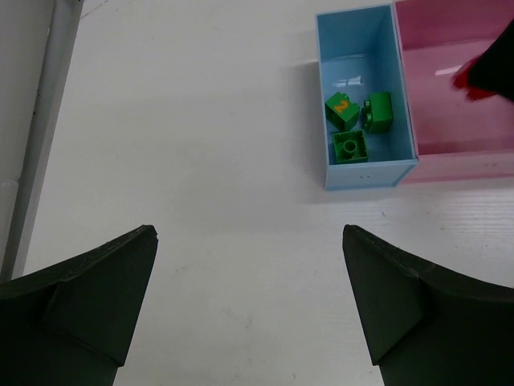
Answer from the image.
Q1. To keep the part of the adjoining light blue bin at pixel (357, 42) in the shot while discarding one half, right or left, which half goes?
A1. left

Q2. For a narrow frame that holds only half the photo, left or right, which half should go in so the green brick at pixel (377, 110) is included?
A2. right

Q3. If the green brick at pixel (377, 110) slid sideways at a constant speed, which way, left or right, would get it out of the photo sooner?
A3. right

